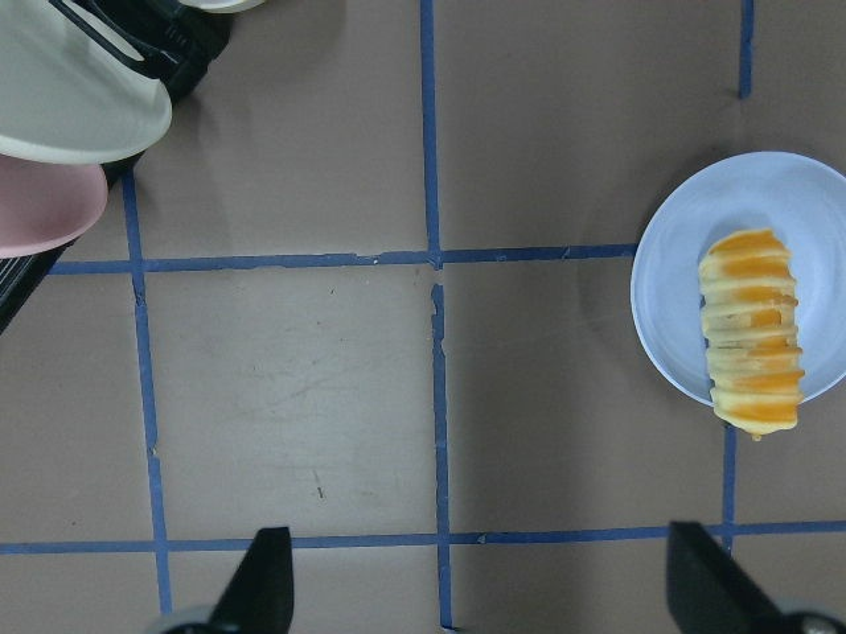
- viewer distance to the bread seen at 747,284: 0.444 m
- the bread seen at 747,284 major axis length: 0.154 m
- range to the plate seen at 788,192: 0.475 m
